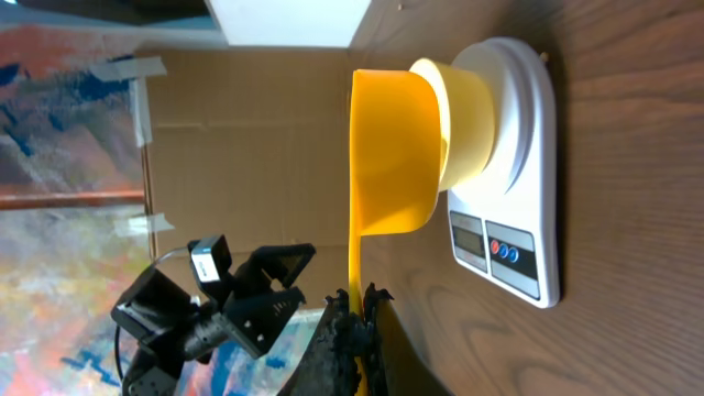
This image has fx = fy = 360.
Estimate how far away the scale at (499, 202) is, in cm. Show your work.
True size ≈ 21.6 cm
Edge pixels: (498, 37), (504, 288)
Apparent size = √((504 - 498)² + (288 - 37)²) = 251 px
Depth = focal length × true size / apparent size = 360 × 21.6 / 251 = 31.0 cm
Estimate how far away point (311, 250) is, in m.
0.46
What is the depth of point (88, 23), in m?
0.96
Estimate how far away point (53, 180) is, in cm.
98.9
